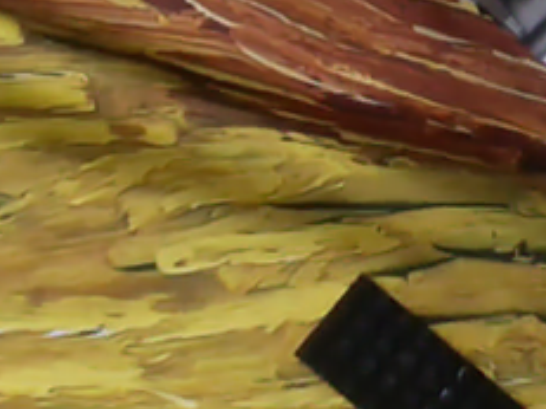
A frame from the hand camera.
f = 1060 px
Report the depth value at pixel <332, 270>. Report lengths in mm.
317
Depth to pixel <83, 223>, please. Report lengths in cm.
33.1
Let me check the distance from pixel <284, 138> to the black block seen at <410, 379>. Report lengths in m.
0.079
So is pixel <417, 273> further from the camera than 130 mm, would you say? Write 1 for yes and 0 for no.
1
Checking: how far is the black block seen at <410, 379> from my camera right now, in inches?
12.1
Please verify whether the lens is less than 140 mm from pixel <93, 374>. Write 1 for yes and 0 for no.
0
